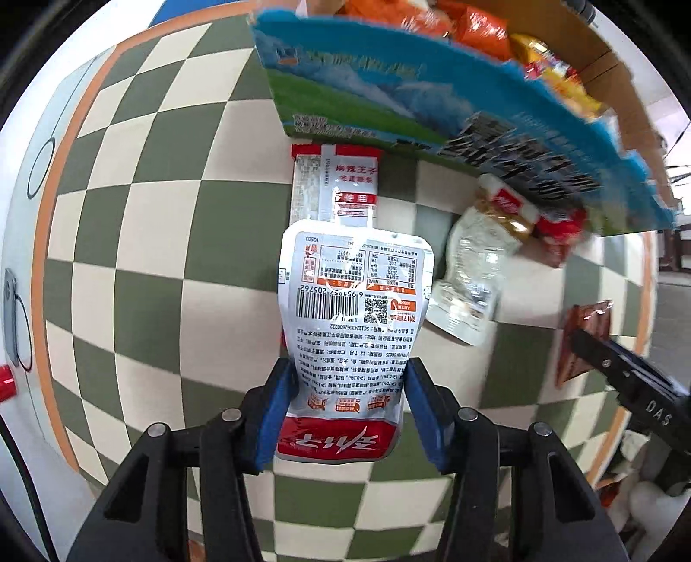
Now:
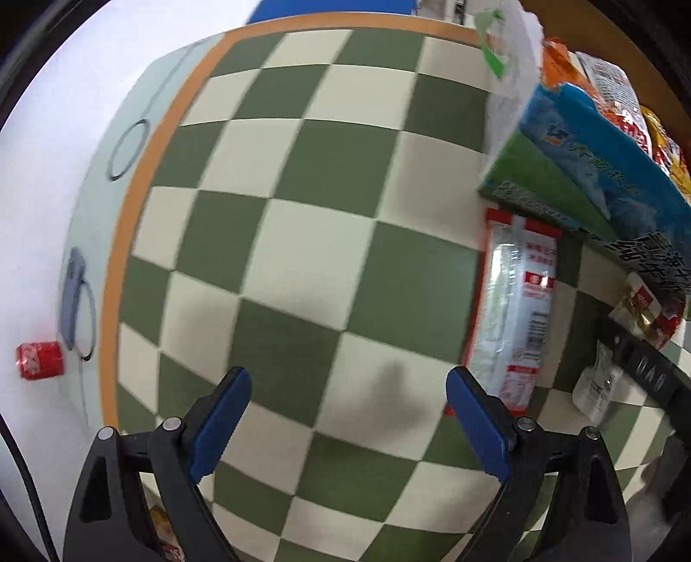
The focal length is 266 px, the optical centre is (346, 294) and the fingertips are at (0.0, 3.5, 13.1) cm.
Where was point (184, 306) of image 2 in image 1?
[82, 291]
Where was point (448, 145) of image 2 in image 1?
[264, 102]
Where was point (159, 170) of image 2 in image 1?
[61, 180]
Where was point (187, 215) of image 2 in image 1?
[80, 213]
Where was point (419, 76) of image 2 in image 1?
[253, 51]
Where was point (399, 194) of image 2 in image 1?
[222, 153]
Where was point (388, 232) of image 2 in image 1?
[210, 187]
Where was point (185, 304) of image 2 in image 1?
[83, 289]
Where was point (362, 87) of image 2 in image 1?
[205, 73]
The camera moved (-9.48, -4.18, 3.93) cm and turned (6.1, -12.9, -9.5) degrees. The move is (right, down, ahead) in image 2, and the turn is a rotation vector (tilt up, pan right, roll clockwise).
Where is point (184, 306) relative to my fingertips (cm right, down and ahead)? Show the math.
Same point in image 1: (82, 291)
Lens distortion: too large to triangulate
Depth by eye ≈ 16.1 cm
Right of the camera ≈ -11.3 cm
Down from the camera ≈ 0.9 cm
From the fingertips = (right, down, depth) − fingertips = (-11.3, 0.9, 16.1) − (0.0, 3.5, 13.1) = (-11.3, -2.6, 3.0) cm
Between the fingers? no
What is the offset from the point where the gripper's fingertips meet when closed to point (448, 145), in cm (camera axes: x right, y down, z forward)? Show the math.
Same point in image 1: (264, 102)
Lens distortion: too large to triangulate
Depth by eye ≈ 14.1 cm
Right of the camera ≈ 6.5 cm
Down from the camera ≈ -9.5 cm
From the fingertips = (right, down, depth) − fingertips = (6.5, -9.5, 14.1) − (0.0, 3.5, 13.1) = (6.5, -13.0, 1.0) cm
Between the fingers? no
